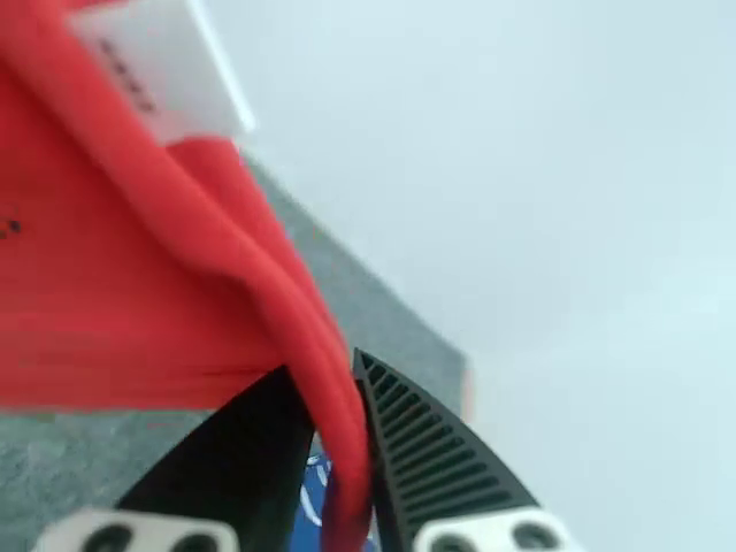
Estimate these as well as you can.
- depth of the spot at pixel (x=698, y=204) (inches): 21.0
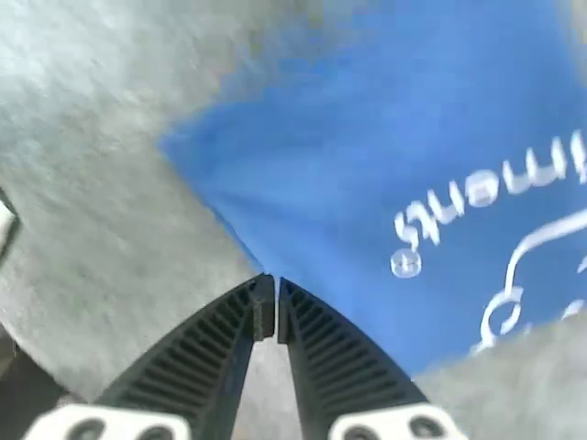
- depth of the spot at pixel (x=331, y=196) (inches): 7.1
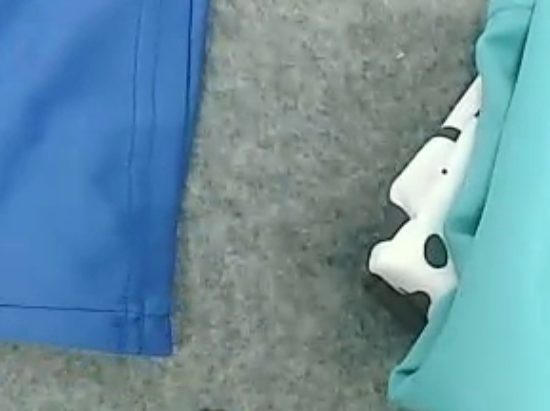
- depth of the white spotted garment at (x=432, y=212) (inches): 10.0
